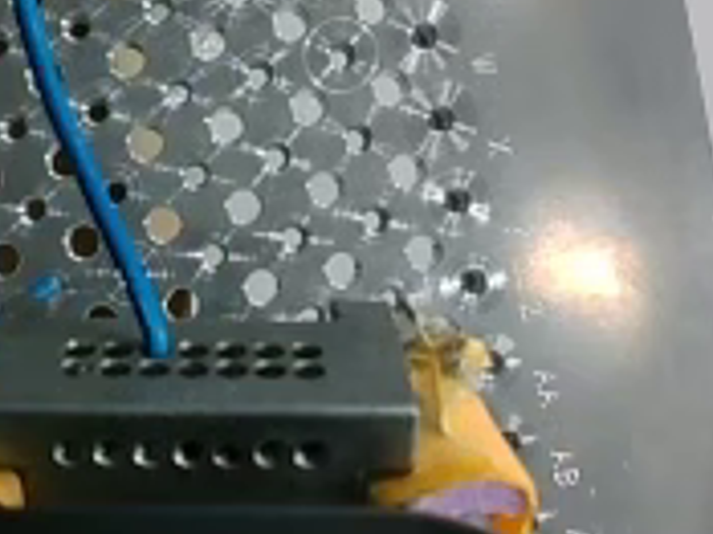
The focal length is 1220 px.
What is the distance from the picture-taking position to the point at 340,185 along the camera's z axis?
1.018 feet

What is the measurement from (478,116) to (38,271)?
0.116 m

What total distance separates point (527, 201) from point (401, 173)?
33mm

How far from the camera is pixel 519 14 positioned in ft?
1.036

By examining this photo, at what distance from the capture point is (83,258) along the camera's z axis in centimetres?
30.0

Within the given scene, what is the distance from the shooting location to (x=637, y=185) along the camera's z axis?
32.1 centimetres

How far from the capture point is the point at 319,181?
31.0 cm

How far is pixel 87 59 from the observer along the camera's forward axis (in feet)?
0.976

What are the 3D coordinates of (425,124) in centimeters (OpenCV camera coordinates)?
(1.7, -3.5, 31.3)

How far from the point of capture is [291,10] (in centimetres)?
30.5

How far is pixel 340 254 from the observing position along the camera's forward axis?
31.2 centimetres

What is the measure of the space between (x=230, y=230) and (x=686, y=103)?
11.8 cm

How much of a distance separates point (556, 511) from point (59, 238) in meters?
0.144

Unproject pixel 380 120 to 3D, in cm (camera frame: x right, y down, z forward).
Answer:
(0.6, -3.6, 31.0)
